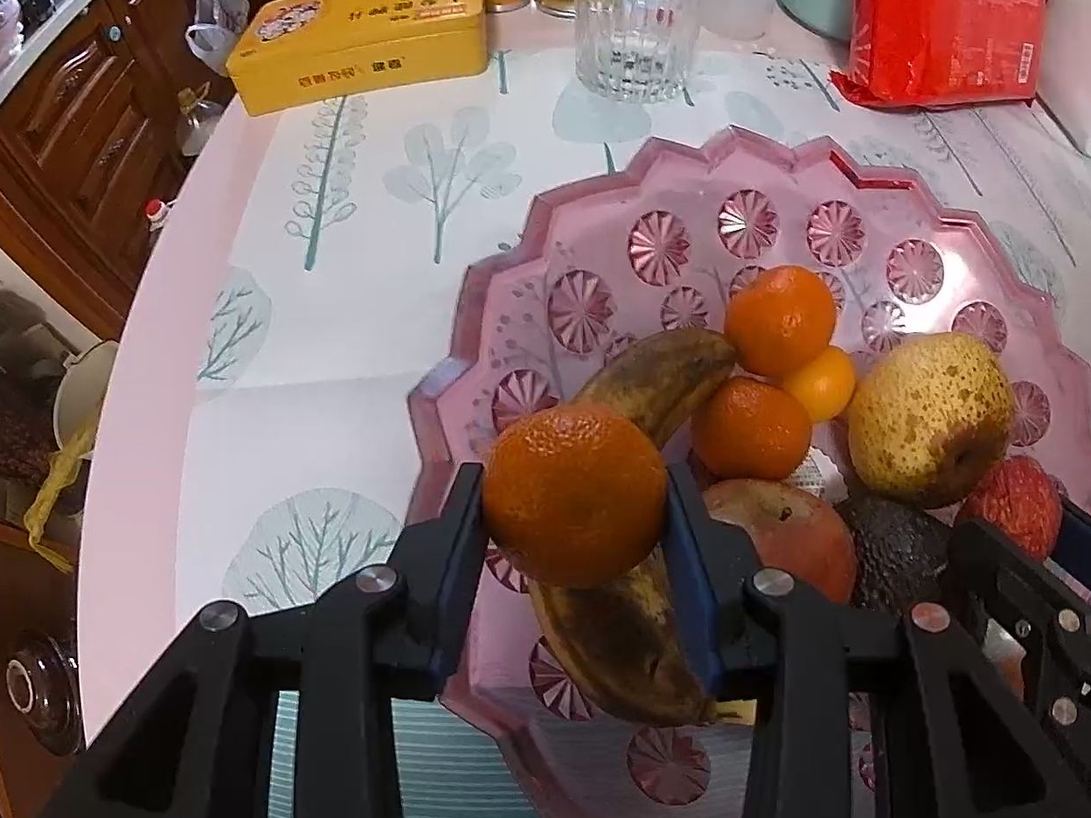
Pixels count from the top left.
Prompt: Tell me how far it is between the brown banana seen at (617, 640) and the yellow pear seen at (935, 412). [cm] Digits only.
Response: 13.0

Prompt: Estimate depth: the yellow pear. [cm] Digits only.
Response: 15.3

